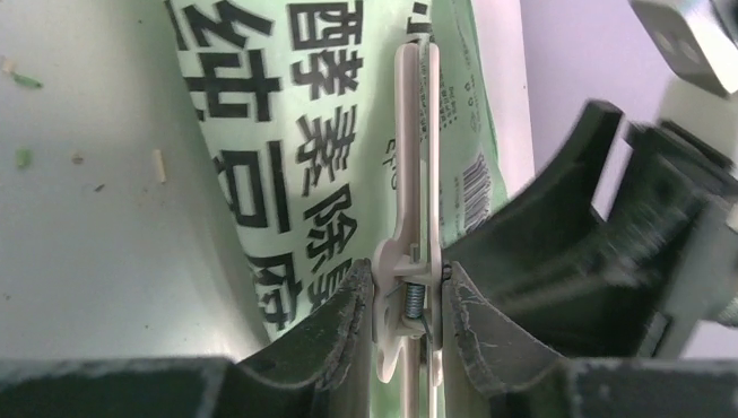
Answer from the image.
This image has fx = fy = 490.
<question>How far does the camera sit from pixel (231, 269)?
a) 4.8 centimeters b) 7.1 centimeters c) 15.4 centimeters d) 10.4 centimeters</question>
<answer>c</answer>
<question>How far do you reckon pixel (702, 408) is from pixel (520, 243)?
a) 9.5 centimeters b) 4.6 centimeters c) 19.6 centimeters</question>
<answer>c</answer>
<question>So how far away from us is pixel (652, 281) in this picture?
a) 5.4 centimeters b) 3.2 centimeters c) 15.7 centimeters d) 9.2 centimeters</question>
<answer>c</answer>
<question>Does pixel (520, 243) sit beyond the 10 centimeters mark from the camera?
a) No b) Yes</question>
<answer>b</answer>
<question>Find the depth of pixel (197, 59).
a) 11.5 centimeters b) 24.7 centimeters</question>
<answer>a</answer>
